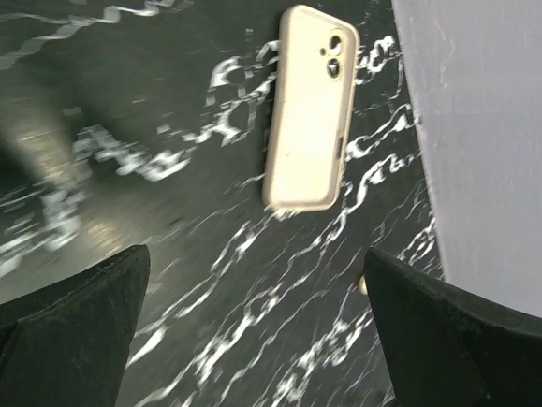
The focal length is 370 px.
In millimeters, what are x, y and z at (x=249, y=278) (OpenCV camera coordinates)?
(-17, 61, 295)

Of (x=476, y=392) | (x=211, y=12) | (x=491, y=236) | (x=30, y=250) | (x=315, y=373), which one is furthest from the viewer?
(x=491, y=236)

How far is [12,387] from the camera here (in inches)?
2.60

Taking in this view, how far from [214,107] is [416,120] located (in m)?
0.25

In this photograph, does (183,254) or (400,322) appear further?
(183,254)

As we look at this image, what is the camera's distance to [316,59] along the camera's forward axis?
0.29 m

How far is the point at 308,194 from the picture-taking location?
0.31m

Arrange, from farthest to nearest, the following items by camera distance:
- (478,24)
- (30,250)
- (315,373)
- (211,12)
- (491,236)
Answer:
(491,236)
(315,373)
(478,24)
(211,12)
(30,250)

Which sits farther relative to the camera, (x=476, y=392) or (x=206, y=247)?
(x=206, y=247)

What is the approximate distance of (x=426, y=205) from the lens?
1.464 feet

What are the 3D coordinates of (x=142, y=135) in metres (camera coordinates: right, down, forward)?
(-0.078, -0.042, 0.223)

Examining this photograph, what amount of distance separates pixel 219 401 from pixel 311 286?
0.13 meters

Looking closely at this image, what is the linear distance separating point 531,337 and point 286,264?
10.23 inches

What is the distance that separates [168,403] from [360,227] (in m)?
0.23

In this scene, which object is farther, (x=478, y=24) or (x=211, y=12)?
(x=478, y=24)

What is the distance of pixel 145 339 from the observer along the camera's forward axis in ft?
0.81

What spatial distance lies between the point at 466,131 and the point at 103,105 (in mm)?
337

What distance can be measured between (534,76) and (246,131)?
242 millimetres

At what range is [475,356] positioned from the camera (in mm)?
75

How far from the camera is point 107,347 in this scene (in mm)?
108

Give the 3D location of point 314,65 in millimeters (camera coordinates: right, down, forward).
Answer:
(35, -109, 291)

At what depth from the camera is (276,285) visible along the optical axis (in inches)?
12.44

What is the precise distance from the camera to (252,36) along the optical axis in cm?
25.7
